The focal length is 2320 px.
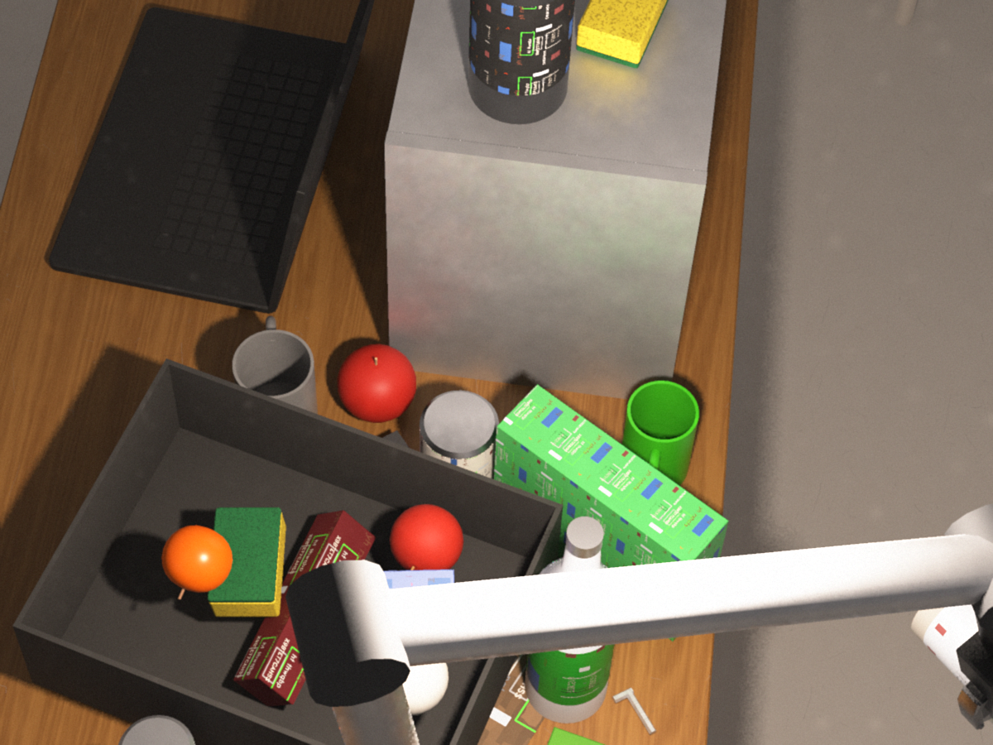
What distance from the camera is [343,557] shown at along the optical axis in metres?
2.152

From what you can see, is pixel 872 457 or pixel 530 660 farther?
pixel 872 457

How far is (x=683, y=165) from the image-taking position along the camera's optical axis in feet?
6.572

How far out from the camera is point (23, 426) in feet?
7.449

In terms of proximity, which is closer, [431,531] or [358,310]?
[431,531]

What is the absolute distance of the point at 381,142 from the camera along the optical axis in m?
2.465

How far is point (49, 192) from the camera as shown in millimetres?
2419

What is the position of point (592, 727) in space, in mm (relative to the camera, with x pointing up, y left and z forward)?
(-324, -88, 2120)

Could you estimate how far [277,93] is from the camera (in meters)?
2.479

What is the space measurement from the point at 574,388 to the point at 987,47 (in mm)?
1632

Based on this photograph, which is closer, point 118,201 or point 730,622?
point 730,622

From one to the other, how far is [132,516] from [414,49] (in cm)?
52.9

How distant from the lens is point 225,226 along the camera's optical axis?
7.831ft

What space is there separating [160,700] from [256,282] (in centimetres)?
49.8

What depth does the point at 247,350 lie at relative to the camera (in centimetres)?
222.8

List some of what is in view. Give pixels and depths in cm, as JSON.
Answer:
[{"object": "laptop", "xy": [208, 159], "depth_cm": 243.1}, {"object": "sponge", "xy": [251, 562], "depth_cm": 210.3}]

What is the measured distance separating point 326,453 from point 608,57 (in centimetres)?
46.1

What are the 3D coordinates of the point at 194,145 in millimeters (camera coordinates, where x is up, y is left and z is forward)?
(239, 318, 2441)
